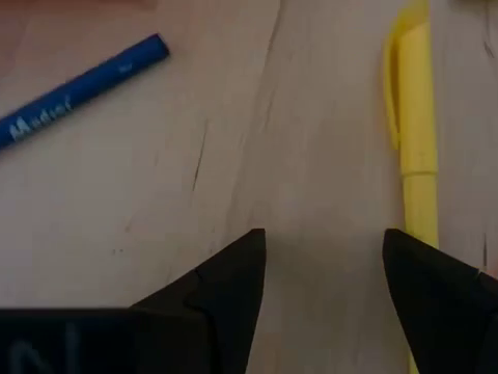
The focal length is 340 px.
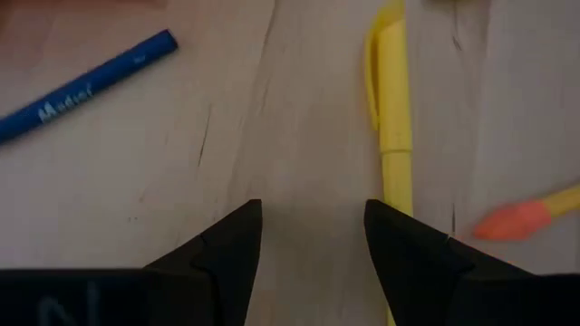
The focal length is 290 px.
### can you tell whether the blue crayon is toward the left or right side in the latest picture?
left

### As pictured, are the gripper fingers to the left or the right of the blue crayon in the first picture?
right

